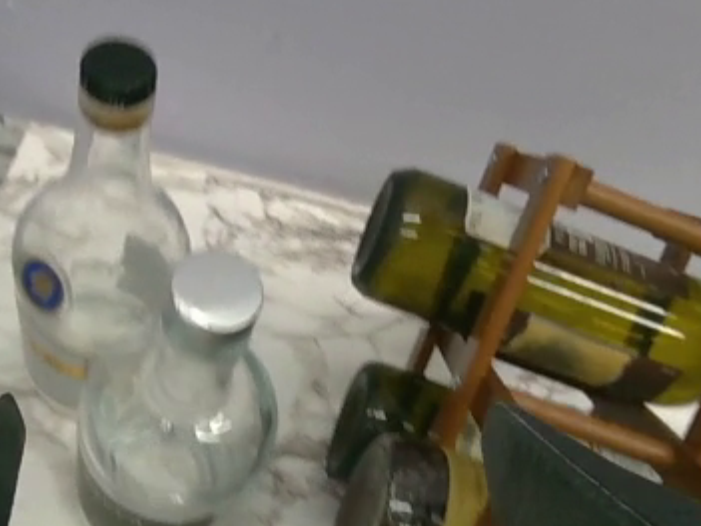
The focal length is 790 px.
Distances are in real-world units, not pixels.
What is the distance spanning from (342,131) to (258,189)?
0.082 meters

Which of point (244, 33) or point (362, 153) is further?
point (362, 153)

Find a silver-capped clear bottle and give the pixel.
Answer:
[176,419]

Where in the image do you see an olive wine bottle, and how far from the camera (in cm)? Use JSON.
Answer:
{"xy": [552, 297], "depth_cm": 40.1}

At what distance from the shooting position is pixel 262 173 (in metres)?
0.621

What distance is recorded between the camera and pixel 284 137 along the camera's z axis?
0.591 metres

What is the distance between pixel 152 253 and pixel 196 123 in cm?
24.0

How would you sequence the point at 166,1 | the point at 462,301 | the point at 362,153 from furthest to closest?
the point at 362,153
the point at 166,1
the point at 462,301

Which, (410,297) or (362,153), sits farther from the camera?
(362,153)

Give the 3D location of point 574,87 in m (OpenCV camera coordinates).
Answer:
(0.145, -0.114, 0.534)

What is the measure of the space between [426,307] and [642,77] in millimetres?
230

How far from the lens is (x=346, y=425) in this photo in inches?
17.20

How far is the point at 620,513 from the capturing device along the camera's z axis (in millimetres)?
93

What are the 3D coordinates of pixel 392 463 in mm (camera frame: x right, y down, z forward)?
(17, 82, 318)

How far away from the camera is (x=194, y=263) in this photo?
27.1 centimetres

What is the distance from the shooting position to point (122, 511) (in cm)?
34.5

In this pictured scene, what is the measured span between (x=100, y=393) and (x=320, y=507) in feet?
0.672

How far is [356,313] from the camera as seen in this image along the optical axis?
22.64 inches

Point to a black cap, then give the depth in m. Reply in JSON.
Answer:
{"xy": [118, 73], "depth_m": 0.287}

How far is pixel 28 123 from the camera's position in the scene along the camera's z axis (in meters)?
0.590
